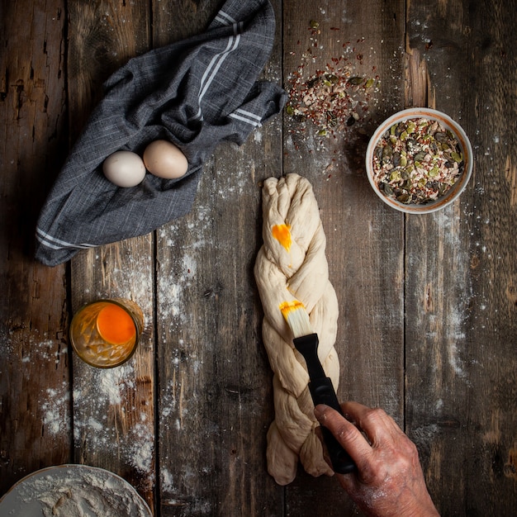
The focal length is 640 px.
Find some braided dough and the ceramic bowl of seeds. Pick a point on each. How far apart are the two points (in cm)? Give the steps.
Braided dough: pixel (306, 286), depth: about 77.5 cm
Ceramic bowl of seeds: pixel (419, 160), depth: about 78.4 cm
Gap across the image: about 20.5 cm
Depth gap = 78.4 - 77.5 = 0.9 cm
Distance = sqrt(gap across the image^2 + depth gap^2) = sqrt(20.5^2 + 0.9^2) = 20.5 cm
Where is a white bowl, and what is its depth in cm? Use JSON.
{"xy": [447, 125], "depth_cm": 78.3}
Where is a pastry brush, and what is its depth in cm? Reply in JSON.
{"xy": [316, 379], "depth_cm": 74.4}
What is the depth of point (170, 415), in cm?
82.7
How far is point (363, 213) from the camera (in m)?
0.822
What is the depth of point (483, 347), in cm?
82.6
